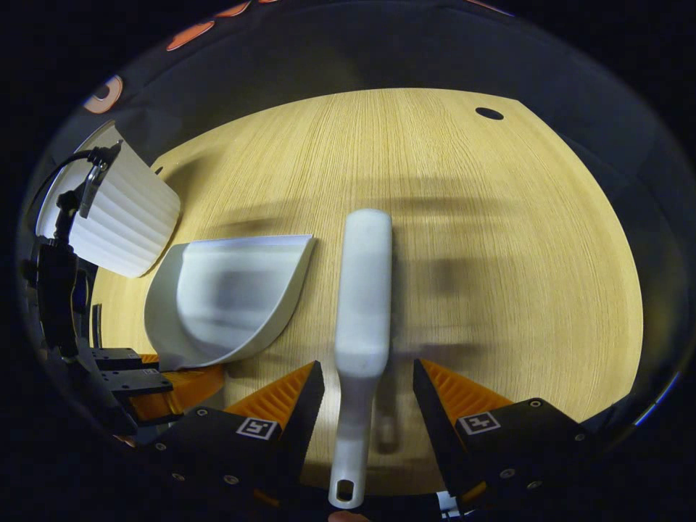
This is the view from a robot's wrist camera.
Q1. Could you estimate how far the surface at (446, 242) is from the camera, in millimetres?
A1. The surface at (446, 242) sits 199 millimetres from the camera.

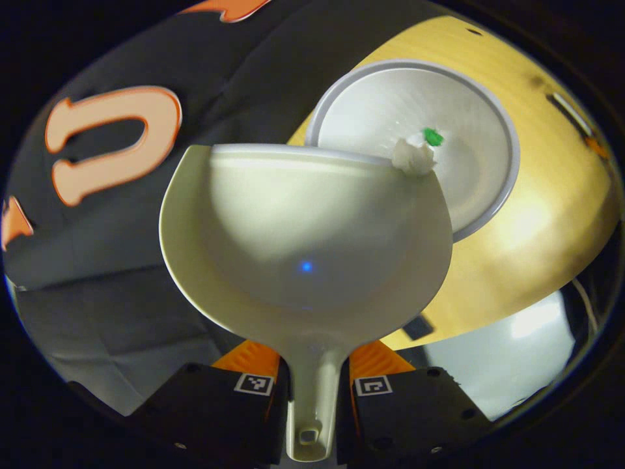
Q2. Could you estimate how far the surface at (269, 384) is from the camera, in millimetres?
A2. The surface at (269, 384) sits 59 millimetres from the camera.

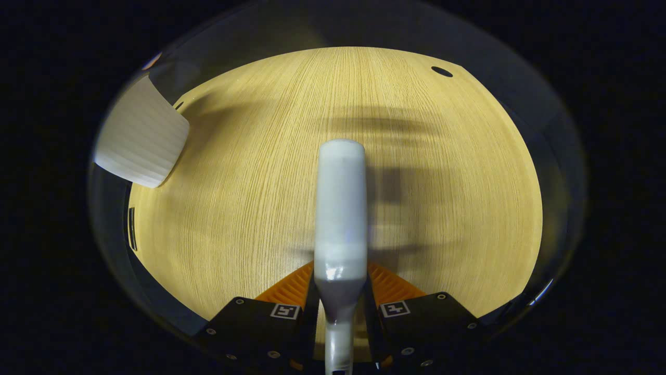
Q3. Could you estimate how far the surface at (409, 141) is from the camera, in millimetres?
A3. The surface at (409, 141) sits 166 millimetres from the camera.

